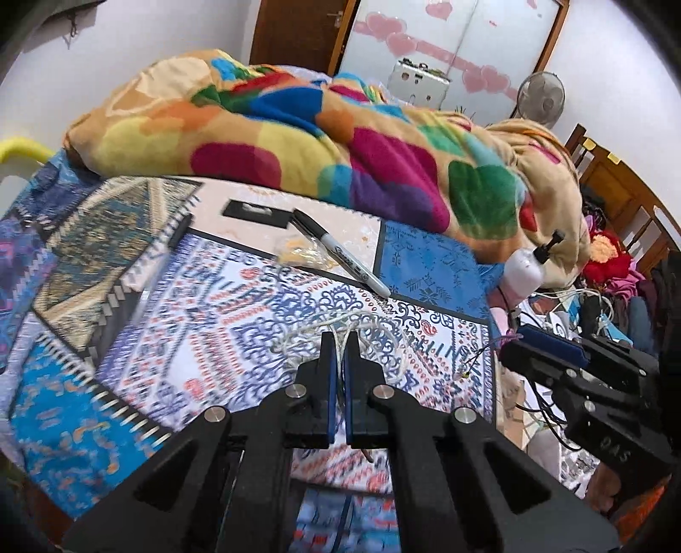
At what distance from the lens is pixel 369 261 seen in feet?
0.841

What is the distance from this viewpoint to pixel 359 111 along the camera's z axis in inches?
13.74

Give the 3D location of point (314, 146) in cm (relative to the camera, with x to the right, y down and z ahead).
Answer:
(-3.8, -18.0, 33.5)

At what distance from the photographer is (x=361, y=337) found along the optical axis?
7.95 inches

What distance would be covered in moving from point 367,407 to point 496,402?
0.190 meters

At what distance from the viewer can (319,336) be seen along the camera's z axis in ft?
0.642

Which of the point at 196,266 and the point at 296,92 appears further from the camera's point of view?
the point at 296,92

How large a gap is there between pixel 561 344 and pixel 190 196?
14.50 inches

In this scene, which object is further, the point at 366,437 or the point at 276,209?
the point at 276,209

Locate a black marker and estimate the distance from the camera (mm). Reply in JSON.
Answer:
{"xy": [342, 255], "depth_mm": 242}

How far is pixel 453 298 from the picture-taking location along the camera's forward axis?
253 mm

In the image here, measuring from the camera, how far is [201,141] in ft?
0.953

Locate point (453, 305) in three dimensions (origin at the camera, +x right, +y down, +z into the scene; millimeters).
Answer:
(114, 31, 247)

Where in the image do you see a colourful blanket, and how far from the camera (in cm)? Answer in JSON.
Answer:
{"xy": [340, 149], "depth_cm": 34.6}

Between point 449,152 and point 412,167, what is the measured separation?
8.8cm

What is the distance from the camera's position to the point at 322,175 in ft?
1.095

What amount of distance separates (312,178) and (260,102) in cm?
20.9

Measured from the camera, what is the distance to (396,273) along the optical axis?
0.255m

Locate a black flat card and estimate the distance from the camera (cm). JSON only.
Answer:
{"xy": [255, 212], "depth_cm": 25.8}
